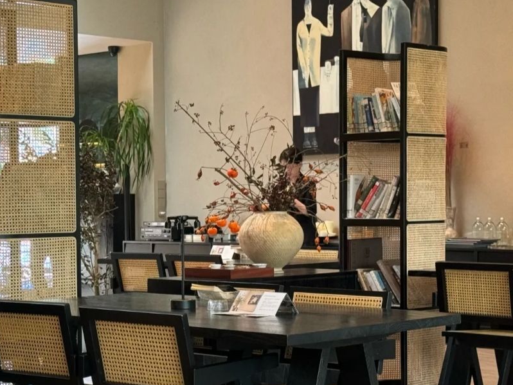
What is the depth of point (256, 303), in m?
3.855
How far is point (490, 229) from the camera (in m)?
8.688
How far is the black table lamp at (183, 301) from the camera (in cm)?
407.0
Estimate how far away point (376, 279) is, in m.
6.598
